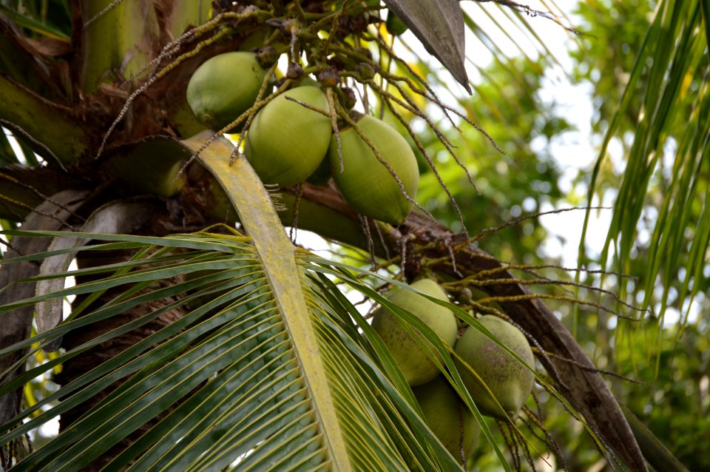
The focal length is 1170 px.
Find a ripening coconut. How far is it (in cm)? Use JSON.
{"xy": [405, 340], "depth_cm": 235.1}
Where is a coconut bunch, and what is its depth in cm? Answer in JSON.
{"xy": [468, 359], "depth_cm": 240.8}
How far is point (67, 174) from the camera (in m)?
2.619
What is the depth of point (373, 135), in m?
2.400
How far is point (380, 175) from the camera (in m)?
2.364
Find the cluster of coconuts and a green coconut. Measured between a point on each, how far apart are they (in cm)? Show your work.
Cluster of coconuts: at (307, 137), depth ≈ 231.7 cm
Green coconut: at (374, 174), depth ≈ 236.4 cm
Difference across the image ≈ 15.1 cm
Depth difference = 236.4 - 231.7 = 4.7 cm
Distance = sqrt(difference across the image^2 + depth difference^2) = sqrt(15.1^2 + 4.7^2) = 15.8 cm
